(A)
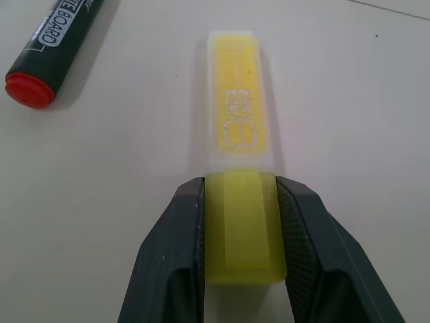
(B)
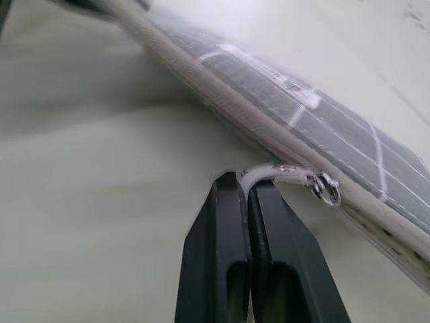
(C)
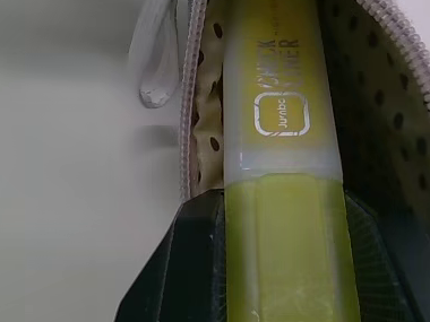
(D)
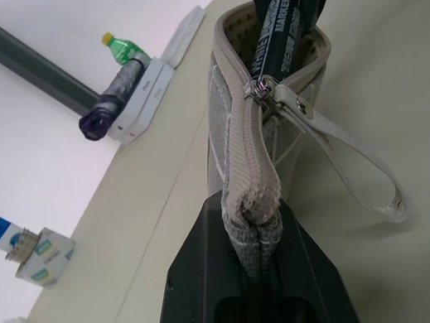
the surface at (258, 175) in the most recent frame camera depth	65 millimeters
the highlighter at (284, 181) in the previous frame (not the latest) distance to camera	91 millimeters
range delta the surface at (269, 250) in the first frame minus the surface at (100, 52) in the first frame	-62 millimeters
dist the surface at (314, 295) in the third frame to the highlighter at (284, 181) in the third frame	24 millimeters
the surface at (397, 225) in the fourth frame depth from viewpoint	127 millimeters
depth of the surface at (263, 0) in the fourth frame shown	163 millimeters
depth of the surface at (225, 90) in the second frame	93 millimeters
